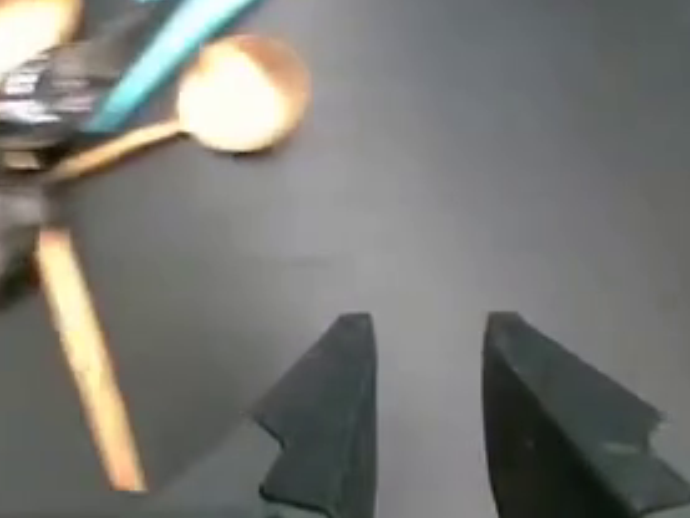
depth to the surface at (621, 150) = 30.2 centimetres
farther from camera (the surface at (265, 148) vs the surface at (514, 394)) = the surface at (265, 148)
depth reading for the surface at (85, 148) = 27.9 centimetres
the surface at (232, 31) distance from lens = 29.4 centimetres
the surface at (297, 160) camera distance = 28.9 centimetres
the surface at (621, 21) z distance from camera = 31.0 centimetres
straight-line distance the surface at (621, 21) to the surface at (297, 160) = 13.9 centimetres
